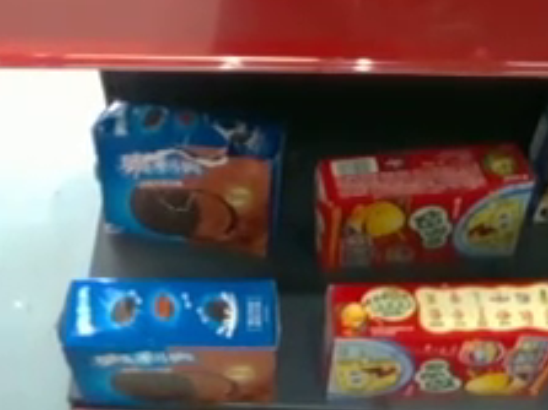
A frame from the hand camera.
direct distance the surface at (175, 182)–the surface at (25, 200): 86 centimetres.
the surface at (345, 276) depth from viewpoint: 62 centimetres.
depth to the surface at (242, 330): 51 centimetres.
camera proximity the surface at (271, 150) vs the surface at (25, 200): The surface at (271, 150).
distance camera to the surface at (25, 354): 124 centimetres.
